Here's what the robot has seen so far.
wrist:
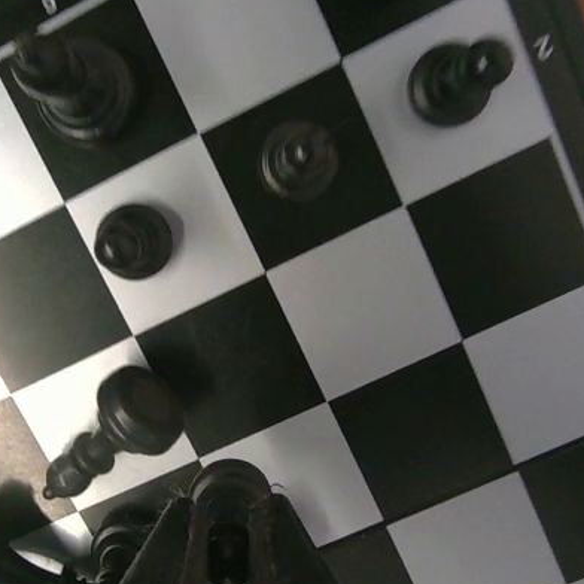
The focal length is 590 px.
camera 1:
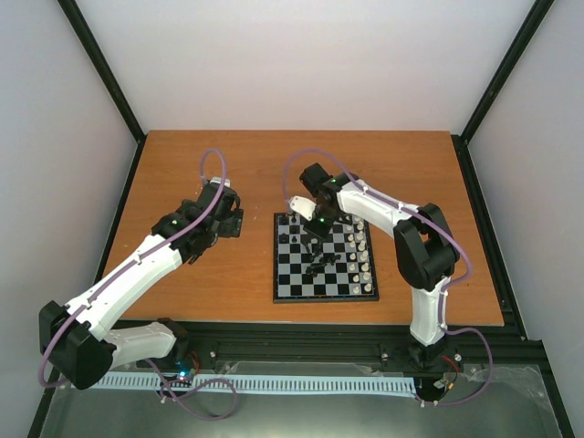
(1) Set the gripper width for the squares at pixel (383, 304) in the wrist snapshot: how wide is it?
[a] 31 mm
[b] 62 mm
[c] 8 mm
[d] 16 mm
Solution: a
